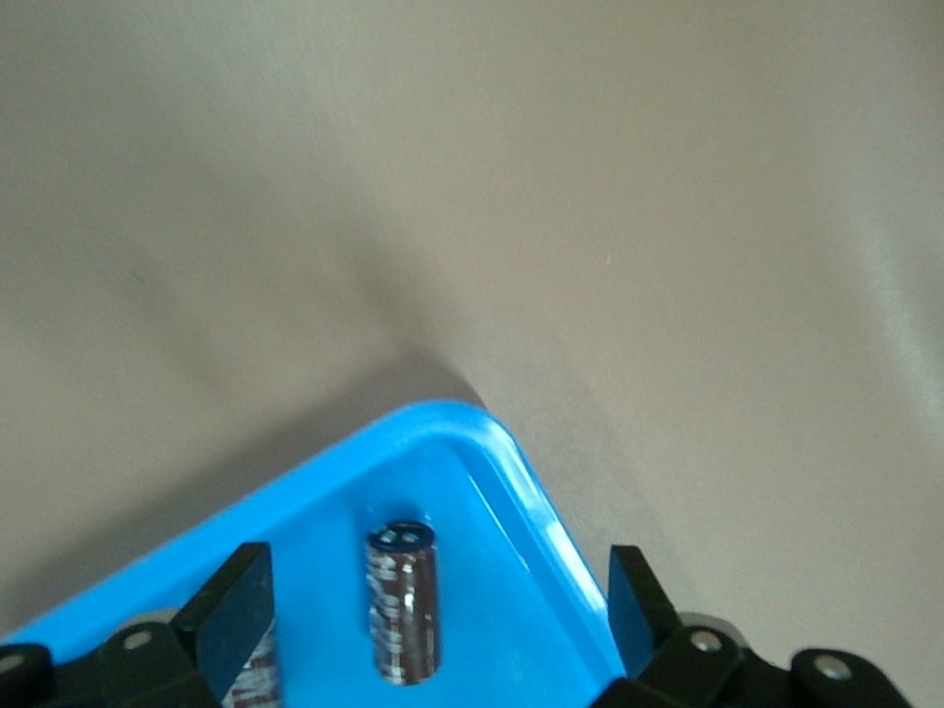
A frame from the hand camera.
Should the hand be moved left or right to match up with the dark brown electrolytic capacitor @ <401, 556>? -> left
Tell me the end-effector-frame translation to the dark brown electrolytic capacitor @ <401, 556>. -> left by 21 mm, down by 27 mm, forward by 75 mm
